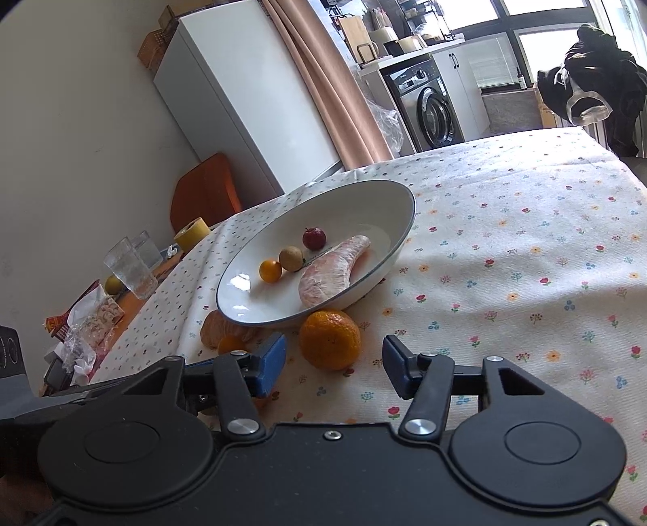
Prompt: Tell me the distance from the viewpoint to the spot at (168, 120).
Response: Around 46.4 in.

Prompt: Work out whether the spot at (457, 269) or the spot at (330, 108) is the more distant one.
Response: The more distant is the spot at (330, 108).

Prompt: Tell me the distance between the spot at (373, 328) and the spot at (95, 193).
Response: 54.8 in or so.

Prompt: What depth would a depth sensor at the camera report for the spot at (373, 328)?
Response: Roughly 8.0 in from the viewpoint.

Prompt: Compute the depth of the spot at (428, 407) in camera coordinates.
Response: Close to 2.5 in.

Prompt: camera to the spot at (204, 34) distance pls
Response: Roughly 29.7 in.

